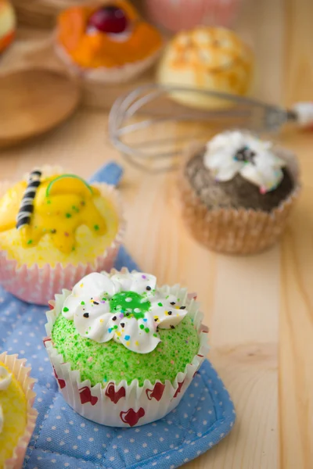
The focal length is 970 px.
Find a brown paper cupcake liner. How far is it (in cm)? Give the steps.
Pixel: (235, 220)
Opposite edges: (184, 216), (289, 213)
Apparent size = √((289 − 184)² + (216 − 213)²) = 105 px
True size ≈ 5.9 cm
Distance = focal length × true size / apparent size = 970 × 5.9 / 105 = 54.5 cm
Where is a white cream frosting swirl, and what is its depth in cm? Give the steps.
Pixel: (122, 309)
Opposite edges: (64, 302), (183, 317)
Apparent size = √((183 − 64)² + (317 − 302)²) = 120 px
True size ≈ 5.6 cm
Distance = focal length × true size / apparent size = 970 × 5.6 / 120 = 45.3 cm
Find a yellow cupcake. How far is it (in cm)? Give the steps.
Pixel: (206, 66)
Opposite edges: (159, 66), (253, 64)
Apparent size = √((253 − 159)² + (66 − 64)²) = 94 px
True size ≈ 6.1 cm
Distance = focal length × true size / apparent size = 970 × 6.1 / 94 = 62.9 cm
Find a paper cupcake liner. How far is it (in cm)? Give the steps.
Pixel: (120, 392)
Opposite edges: (61, 389), (199, 367)
Apparent size = √((199 − 61)² + (389 − 367)²) = 140 px
True size ≈ 6.5 cm
Distance = focal length × true size / apparent size = 970 × 6.5 / 140 = 45.0 cm
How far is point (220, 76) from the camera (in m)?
0.63
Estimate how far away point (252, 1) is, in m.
0.78
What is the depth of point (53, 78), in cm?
64.8
